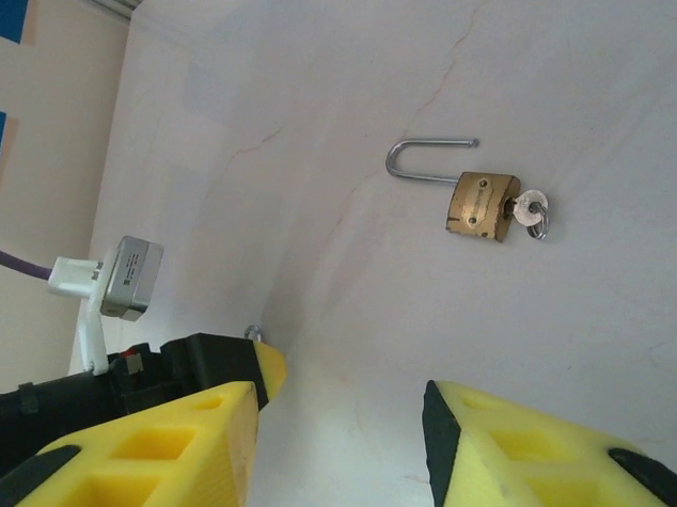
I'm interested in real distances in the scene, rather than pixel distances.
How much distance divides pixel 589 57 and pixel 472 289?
0.365 ft

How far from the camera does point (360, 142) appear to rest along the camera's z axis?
0.872 feet

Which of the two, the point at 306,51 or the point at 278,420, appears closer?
the point at 278,420

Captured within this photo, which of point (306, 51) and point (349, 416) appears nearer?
point (349, 416)

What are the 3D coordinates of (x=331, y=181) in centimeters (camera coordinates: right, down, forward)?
(-0.5, -4.7, 27.9)

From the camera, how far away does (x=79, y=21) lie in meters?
0.664

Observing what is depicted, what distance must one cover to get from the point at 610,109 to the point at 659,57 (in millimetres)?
23

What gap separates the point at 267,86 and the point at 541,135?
0.242 metres

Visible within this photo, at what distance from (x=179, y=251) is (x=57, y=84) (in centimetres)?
44.5

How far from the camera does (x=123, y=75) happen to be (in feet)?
2.204

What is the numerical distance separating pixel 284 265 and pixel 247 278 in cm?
4.7

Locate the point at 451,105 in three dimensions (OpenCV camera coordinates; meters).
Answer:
(0.060, -0.079, 0.221)

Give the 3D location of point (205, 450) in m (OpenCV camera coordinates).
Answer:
(-0.020, 0.030, 0.063)

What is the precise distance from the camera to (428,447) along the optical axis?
0.092m

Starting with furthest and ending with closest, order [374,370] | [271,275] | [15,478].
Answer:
[271,275], [374,370], [15,478]

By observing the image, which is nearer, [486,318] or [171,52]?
[486,318]

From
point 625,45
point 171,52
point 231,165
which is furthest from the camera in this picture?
point 171,52

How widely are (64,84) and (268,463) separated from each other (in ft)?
2.218

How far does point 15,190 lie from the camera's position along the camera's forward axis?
62.3cm

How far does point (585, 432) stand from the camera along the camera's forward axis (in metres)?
0.069

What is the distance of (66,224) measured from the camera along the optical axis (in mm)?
667

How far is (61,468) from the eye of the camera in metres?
0.059

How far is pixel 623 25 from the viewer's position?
16.9cm
